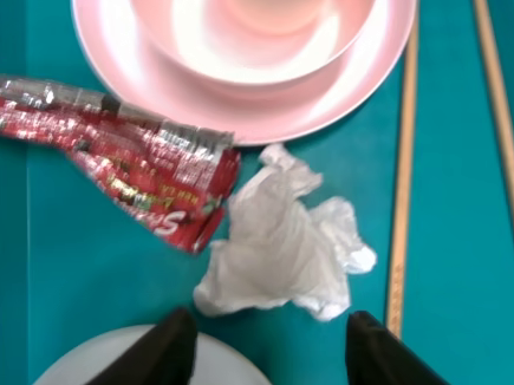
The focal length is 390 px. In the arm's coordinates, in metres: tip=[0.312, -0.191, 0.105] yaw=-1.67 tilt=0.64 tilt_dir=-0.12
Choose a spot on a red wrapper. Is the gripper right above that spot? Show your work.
Red wrapper: at (162, 165)
Where the gripper would land: (267, 304)
Offset right in the picture ≈ -0.053 m
Offset up in the picture ≈ 0.063 m
Picture right, in the arm's axes = (cos(yaw), sin(yaw)) = (cos(-1.67), sin(-1.67)) = (-0.099, -0.995)
Picture up, in the arm's axes = (-sin(yaw), cos(yaw)) = (0.995, -0.099)
Move = offset right × picture right + offset up × picture up = -0.053 × (-0.099, -0.995) + 0.063 × (0.995, -0.099) = (0.068, 0.046) m
New position = tip + move = (0.312, -0.191) + (0.068, 0.046) = (0.380, -0.145) m
Distance to move = √(0.068² + 0.046²) = 0.082 m
Lined up (within 0.02 m)? 0.082 ≥ 0.02, so no
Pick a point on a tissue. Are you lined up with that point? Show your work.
Tissue: at (288, 255)
Where the gripper would land: (267, 304)
Offset right in the picture ≈ 0.008 m
Offset up in the picture ≈ 0.020 m
Picture right, in the arm's axes = (cos(yaw), sin(yaw)) = (cos(-1.67), sin(-1.67)) = (-0.099, -0.995)
Picture up, in the arm's axes = (-sin(yaw), cos(yaw)) = (0.995, -0.099)
Move = offset right × picture right + offset up × picture up = 0.008 × (-0.099, -0.995) + 0.020 × (0.995, -0.099) = (0.019, -0.010) m
New position = tip + move = (0.312, -0.191) + (0.019, -0.010) = (0.331, -0.201) m
Distance to move = √(0.019² + (-0.010)²) = 0.021 m
Lined up (within 0.02 m)? 0.021 ≥ 0.02, so no
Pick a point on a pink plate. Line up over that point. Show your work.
Pink plate: at (280, 115)
Where the gripper would land: (267, 304)
Offset right in the picture ≈ 0.005 m
Offset up in the picture ≈ 0.092 m
Picture right, in the arm's axes = (cos(yaw), sin(yaw)) = (cos(-1.67), sin(-1.67)) = (-0.099, -0.995)
Picture up, in the arm's axes = (-sin(yaw), cos(yaw)) = (0.995, -0.099)
Move = offset right × picture right + offset up × picture up = 0.005 × (-0.099, -0.995) + 0.092 × (0.995, -0.099) = (0.091, -0.014) m
New position = tip + move = (0.312, -0.191) + (0.091, -0.014) = (0.403, -0.205) m
Distance to move = √(0.091² + (-0.014)²) = 0.092 m
Lined up before moving (within 0.02 m)? 0.092 ≥ 0.02, so no
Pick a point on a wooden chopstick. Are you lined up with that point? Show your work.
Wooden chopstick: at (506, 139)
Where the gripper would land: (267, 304)
Offset right in the picture ≈ 0.132 m
Offset up in the picture ≈ 0.087 m
Picture right, in the arm's axes = (cos(yaw), sin(yaw)) = (cos(-1.67), sin(-1.67)) = (-0.099, -0.995)
Picture up, in the arm's axes = (-sin(yaw), cos(yaw)) = (0.995, -0.099)
Move = offset right × picture right + offset up × picture up = 0.132 × (-0.099, -0.995) + 0.087 × (0.995, -0.099) = (0.073, -0.140) m
New position = tip + move = (0.312, -0.191) + (0.073, -0.140) = (0.385, -0.331) m
Distance to move = √(0.073² + (-0.140)²) = 0.158 m
Lined up (within 0.02 m)? 0.158 ≥ 0.02, so no
